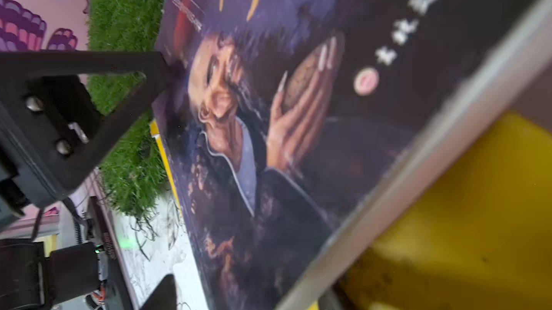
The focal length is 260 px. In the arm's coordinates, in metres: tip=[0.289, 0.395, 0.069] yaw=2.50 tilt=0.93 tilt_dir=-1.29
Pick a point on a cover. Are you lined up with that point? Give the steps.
Cover: pixel (330, 24)
Where the gripper would land, going straight down: (242, 289)
Error right in the picture ≈ 0.040 m
Error up in the picture ≈ 0.075 m
Picture right, in the arm's axes = (cos(yaw), sin(yaw)) = (cos(2.50), sin(2.50)) = (-0.801, 0.598)
Picture up, in the arm's axes = (-sin(yaw), cos(yaw)) = (-0.598, -0.801)
Move = error right * picture right + error up * picture up = 0.040 * (-0.801, 0.598) + 0.075 * (-0.598, -0.801) = (-0.077, -0.036) m
Target = tip + move = (0.289, 0.395) + (-0.077, -0.036) = (0.212, 0.359) m
Length of the move = sqrt((-0.077)^2 + (-0.036)^2) = 0.085 m
Lined up (within 0.02 m)? 0.085 >= 0.02, so no
